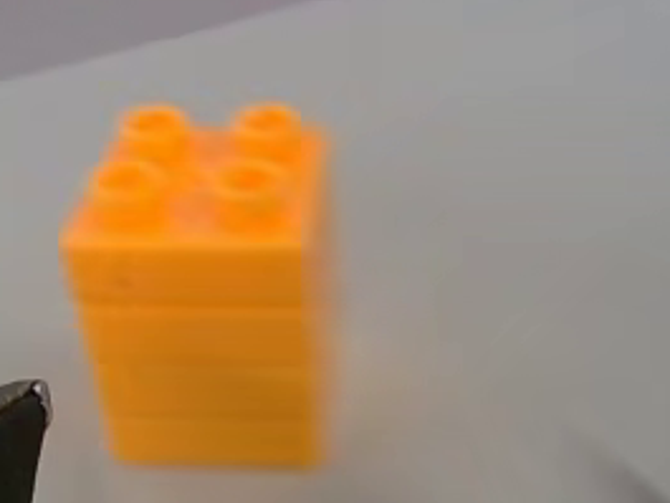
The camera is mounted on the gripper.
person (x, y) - Not in this picture.
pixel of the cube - (195, 286)
